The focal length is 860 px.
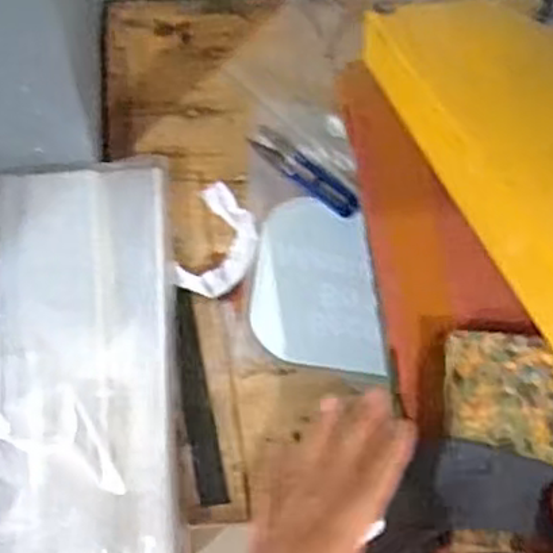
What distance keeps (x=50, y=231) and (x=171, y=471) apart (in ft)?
0.747

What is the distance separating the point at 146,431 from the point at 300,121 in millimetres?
326

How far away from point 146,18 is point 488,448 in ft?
1.732

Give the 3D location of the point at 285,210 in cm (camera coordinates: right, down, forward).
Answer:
(0.8, -5.8, 76.6)

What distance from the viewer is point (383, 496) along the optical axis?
0.474 meters

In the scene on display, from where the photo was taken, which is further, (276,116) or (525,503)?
(276,116)

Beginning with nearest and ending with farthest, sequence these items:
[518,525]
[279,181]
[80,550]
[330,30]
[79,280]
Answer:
1. [518,525]
2. [80,550]
3. [79,280]
4. [279,181]
5. [330,30]

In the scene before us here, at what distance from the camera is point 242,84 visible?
813 millimetres

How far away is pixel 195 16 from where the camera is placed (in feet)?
2.749

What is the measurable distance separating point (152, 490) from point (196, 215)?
9.69 inches

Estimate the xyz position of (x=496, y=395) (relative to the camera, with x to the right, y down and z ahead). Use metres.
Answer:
(0.140, 0.076, 0.554)

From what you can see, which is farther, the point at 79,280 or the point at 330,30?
the point at 330,30

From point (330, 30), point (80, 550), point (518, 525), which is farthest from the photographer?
point (330, 30)

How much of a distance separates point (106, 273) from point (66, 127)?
121mm

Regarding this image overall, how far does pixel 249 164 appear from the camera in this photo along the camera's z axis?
2.562ft

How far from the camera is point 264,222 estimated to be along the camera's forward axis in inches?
29.99

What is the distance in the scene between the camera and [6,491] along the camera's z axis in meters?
0.644

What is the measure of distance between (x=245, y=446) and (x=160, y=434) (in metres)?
0.071

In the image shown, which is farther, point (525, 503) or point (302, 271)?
point (302, 271)

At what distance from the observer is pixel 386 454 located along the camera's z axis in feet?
1.587

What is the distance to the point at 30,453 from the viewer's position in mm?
649

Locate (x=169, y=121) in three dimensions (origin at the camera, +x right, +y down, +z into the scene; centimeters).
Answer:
(-9.9, -14.4, 80.1)

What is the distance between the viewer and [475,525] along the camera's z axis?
52.7 cm
